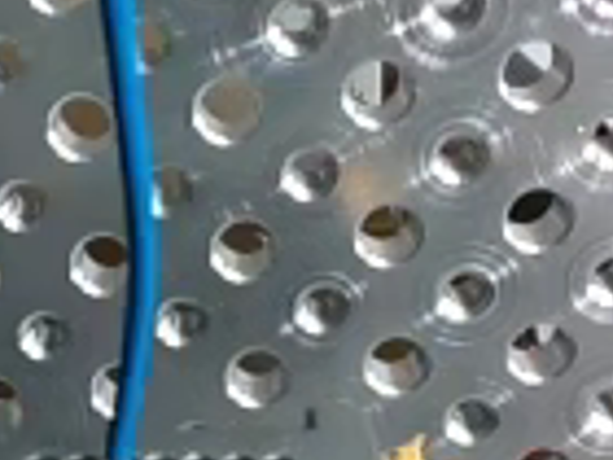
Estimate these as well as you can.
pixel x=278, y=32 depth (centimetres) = 17.6
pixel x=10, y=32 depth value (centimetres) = 17.3
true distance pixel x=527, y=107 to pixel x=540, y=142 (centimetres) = 0.5
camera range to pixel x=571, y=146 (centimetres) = 18.3
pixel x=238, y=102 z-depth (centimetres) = 17.8
